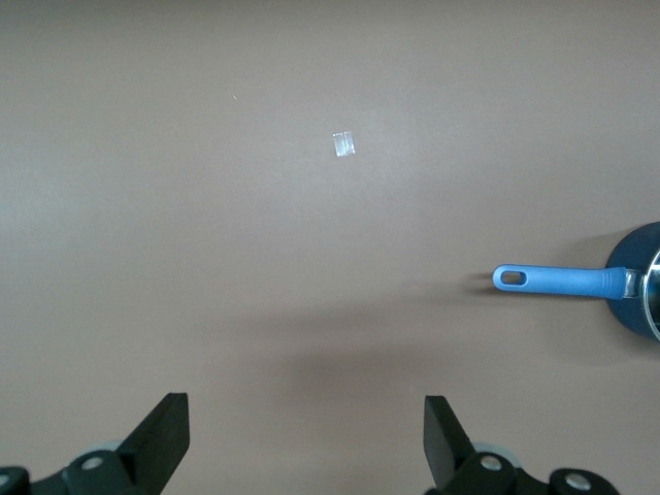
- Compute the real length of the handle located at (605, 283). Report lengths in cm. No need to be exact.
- around 16 cm
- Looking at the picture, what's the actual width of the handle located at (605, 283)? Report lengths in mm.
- Around 31 mm, I'd say.
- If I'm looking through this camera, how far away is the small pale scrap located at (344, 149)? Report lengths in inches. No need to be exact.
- I'd say 21 in.
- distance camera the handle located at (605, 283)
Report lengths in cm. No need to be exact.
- I'd estimate 47 cm.
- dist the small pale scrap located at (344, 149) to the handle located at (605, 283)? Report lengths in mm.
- They're about 356 mm apart.
